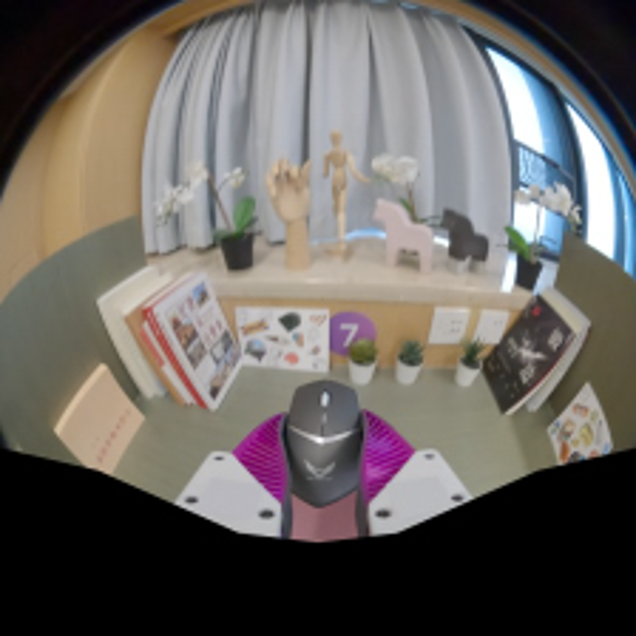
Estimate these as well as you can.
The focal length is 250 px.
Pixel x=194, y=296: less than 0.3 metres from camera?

No.

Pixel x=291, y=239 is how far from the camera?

0.518 metres.

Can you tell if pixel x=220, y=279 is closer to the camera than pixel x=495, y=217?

Yes.

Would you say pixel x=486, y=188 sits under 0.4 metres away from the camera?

No.

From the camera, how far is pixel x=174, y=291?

0.414 metres.

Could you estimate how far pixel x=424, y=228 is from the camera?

0.476 metres.

